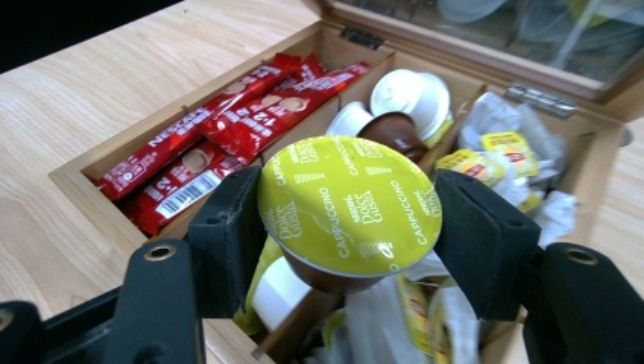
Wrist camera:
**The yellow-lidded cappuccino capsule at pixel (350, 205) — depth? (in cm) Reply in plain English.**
From where the picture was taken, the yellow-lidded cappuccino capsule at pixel (350, 205) is about 8.2 cm away.

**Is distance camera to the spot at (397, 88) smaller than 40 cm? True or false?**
True.

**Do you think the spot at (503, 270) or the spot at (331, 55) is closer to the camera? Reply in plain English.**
Between the spot at (503, 270) and the spot at (331, 55), the one more in the foreground is the spot at (503, 270).

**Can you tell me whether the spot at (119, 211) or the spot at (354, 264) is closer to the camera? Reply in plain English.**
Between the spot at (119, 211) and the spot at (354, 264), the lens is nearest to the spot at (354, 264).

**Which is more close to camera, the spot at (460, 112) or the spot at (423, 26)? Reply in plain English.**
From the camera's viewpoint, the closer of the spot at (460, 112) and the spot at (423, 26) is the spot at (460, 112).

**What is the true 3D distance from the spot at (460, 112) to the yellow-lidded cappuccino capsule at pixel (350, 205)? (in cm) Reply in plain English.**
Straight-line distance, the spot at (460, 112) to the yellow-lidded cappuccino capsule at pixel (350, 205): 14.8 cm.

